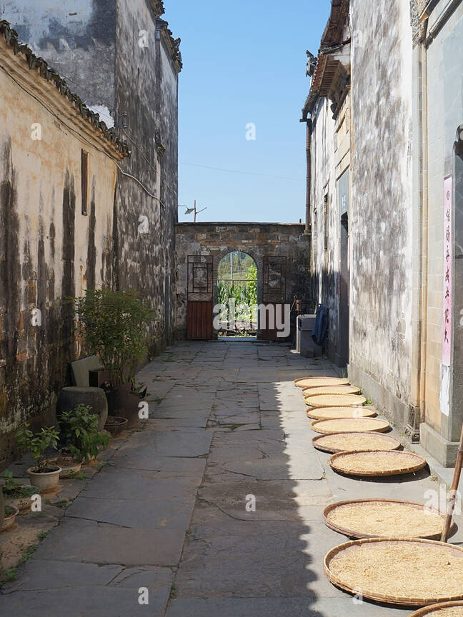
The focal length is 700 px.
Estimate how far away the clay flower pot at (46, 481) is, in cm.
541.8
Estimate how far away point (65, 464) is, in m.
6.059
